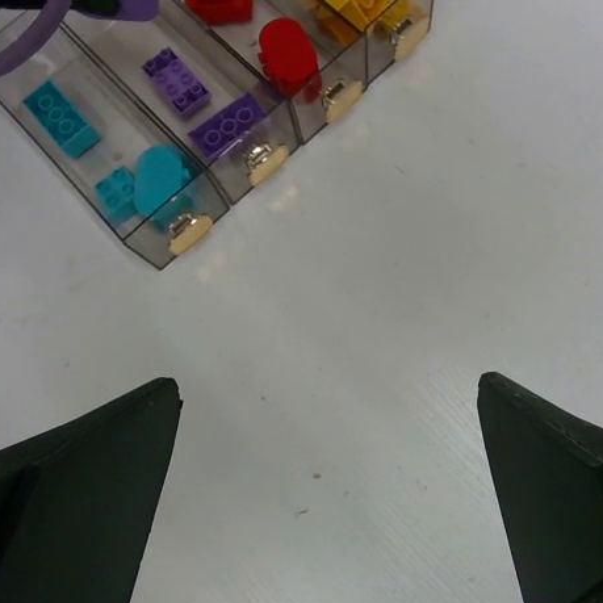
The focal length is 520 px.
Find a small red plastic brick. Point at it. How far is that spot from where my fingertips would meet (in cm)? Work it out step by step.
Where the fingertips would meet: pixel (327, 386), depth ≈ 14.9 cm
Small red plastic brick: pixel (288, 53), depth ≈ 42.5 cm
Forward = object depth - fingertip depth = 42.5 - 14.9 = 27.6 cm
Right of the fingertips ≈ -4.2 cm
Down from the fingertips ≈ -23.8 cm
Distance = √(forward² + right² + down²) = √(27.6² + (-4.2)² + (-23.8)²) = 36.7 cm
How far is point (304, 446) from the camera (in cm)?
38.7
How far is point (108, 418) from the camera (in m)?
0.109
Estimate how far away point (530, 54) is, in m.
0.446
